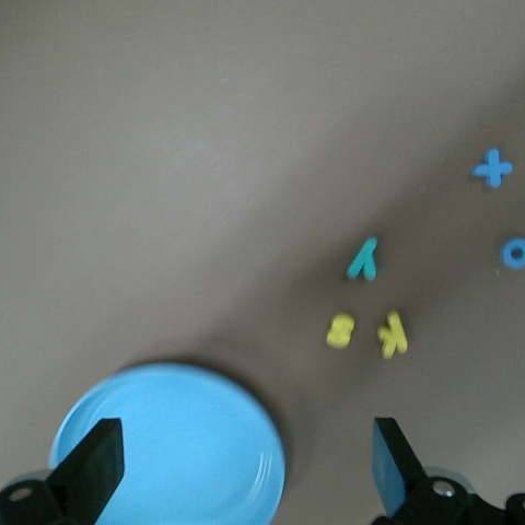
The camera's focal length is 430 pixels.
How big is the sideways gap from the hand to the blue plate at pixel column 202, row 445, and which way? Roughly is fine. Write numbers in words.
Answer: Five centimetres left
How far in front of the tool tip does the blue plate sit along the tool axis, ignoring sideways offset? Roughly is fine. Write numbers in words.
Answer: Twenty centimetres
